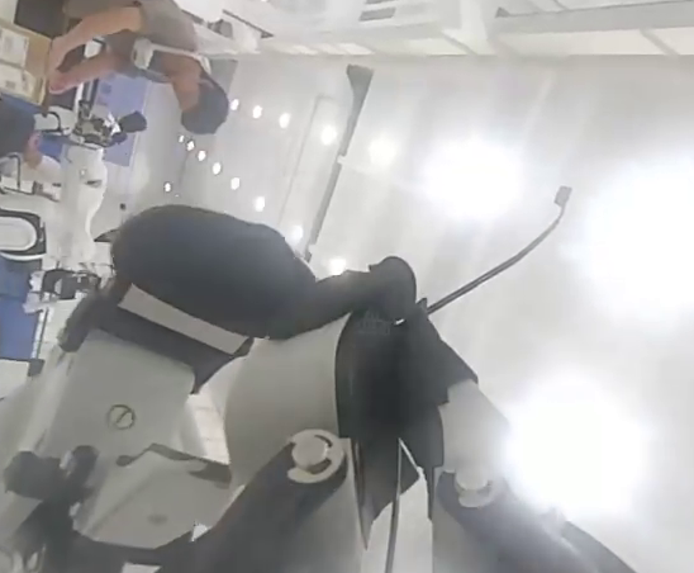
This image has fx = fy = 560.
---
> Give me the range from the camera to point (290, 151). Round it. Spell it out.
Twenty-five feet.
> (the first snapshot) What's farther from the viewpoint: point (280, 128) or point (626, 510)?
Point (280, 128).
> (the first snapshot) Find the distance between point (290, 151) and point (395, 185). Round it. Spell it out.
Six feet.
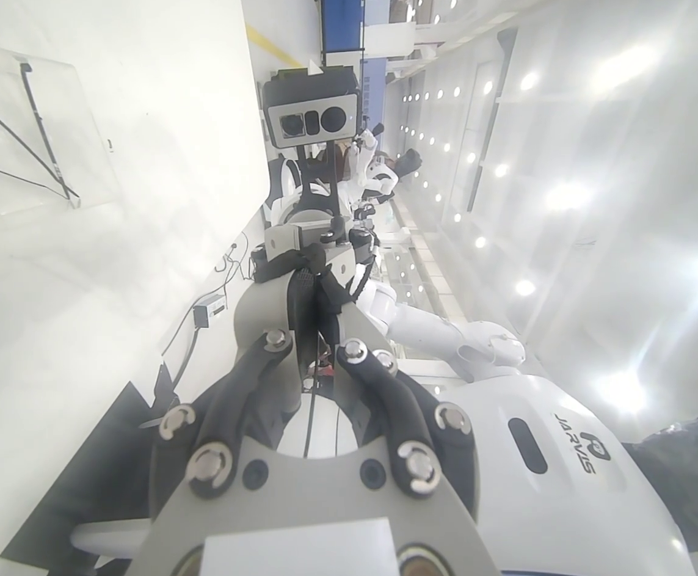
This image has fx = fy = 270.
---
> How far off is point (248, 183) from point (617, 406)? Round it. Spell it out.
Sixteen feet.
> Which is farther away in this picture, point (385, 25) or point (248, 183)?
Point (385, 25).
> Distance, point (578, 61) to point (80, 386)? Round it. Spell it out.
Nineteen feet.
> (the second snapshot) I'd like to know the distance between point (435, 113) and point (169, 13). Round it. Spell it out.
Twenty-five feet.
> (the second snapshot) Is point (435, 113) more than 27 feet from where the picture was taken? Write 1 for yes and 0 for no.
0
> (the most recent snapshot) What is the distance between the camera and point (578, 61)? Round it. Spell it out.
Thirteen feet.
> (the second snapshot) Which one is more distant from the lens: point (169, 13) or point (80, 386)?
Point (169, 13).
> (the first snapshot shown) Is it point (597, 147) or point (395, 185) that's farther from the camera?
Point (395, 185).
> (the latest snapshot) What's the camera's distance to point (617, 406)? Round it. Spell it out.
Twelve feet.
